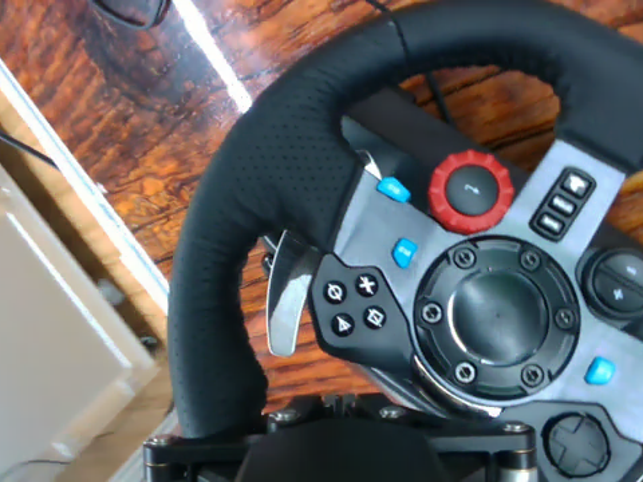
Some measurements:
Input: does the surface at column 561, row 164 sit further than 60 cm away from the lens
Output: Nope
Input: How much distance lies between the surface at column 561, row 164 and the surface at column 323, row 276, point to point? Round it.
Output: Around 11 cm
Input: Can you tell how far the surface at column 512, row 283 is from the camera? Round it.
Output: Around 26 cm
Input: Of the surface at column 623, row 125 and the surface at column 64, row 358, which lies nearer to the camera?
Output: The surface at column 623, row 125
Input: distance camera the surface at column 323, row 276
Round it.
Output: Around 26 cm
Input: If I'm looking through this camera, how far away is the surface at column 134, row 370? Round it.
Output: Around 206 cm
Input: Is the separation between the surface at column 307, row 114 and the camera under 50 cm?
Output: Yep
